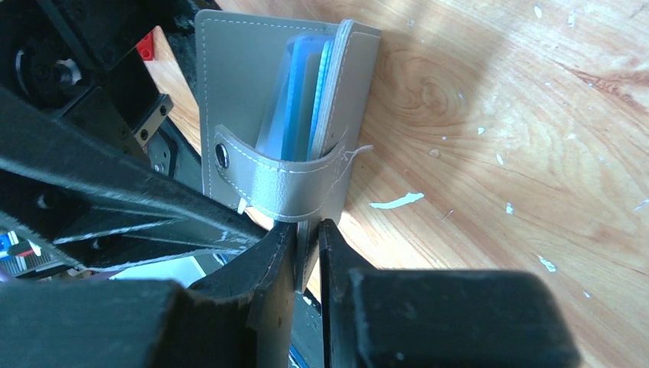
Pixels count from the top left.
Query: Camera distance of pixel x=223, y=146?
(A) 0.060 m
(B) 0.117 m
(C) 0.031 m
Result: B
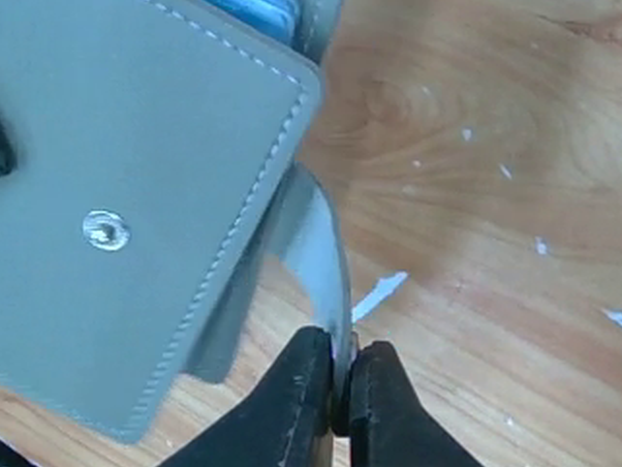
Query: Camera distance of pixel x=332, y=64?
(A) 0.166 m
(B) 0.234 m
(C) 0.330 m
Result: B
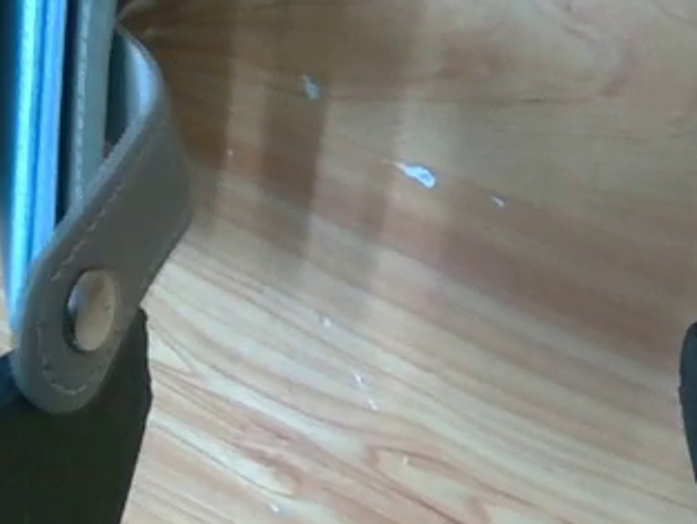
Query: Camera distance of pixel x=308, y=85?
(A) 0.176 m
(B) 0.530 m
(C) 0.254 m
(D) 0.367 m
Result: A
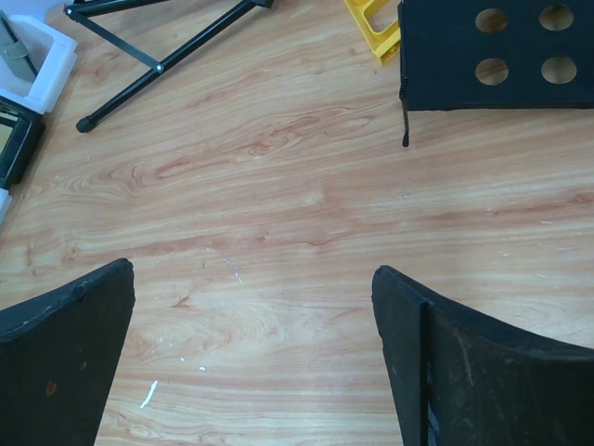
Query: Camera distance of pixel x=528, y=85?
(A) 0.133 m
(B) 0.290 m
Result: B
